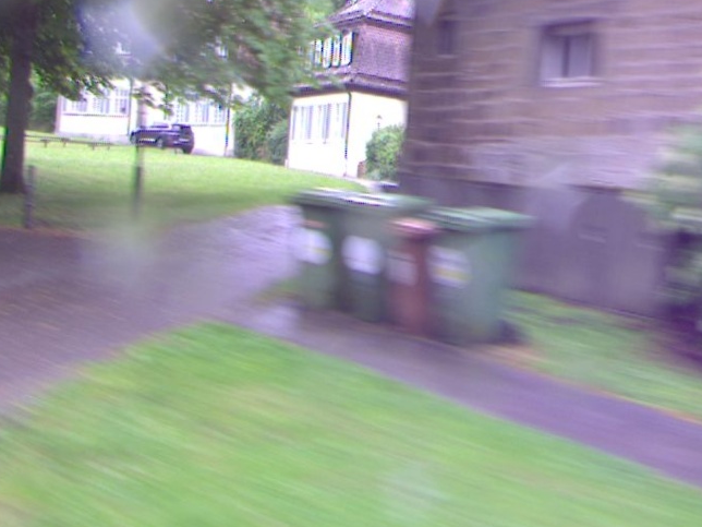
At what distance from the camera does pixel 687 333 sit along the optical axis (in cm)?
904

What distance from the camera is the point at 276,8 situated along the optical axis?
22132 millimetres

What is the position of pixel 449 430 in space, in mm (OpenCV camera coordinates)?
(567, 924, 6238)

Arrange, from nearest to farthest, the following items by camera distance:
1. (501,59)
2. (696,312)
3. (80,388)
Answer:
1. (80,388)
2. (696,312)
3. (501,59)

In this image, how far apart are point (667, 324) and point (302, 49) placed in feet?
46.8

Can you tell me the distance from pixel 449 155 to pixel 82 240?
5232mm

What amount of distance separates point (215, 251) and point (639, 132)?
20.1 feet

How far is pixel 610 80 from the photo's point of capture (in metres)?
11.2

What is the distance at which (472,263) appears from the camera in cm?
850

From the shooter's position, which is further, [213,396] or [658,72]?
[658,72]

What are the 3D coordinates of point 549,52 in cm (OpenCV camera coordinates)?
(229, -237, 1238)

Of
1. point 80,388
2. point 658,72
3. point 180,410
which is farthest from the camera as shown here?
point 658,72

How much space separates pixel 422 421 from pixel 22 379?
2.84 meters

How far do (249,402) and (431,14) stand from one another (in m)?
8.26

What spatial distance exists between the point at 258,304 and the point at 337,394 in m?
3.67

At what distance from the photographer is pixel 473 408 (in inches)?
270

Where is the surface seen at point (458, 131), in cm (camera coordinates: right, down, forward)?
(135, -159, 1354)

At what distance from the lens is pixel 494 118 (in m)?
12.9

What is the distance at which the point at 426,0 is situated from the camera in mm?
14271

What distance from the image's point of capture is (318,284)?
10164 millimetres

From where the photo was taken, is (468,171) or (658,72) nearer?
(658,72)

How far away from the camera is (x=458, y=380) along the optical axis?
8.19m

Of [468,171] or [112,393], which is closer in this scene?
[112,393]
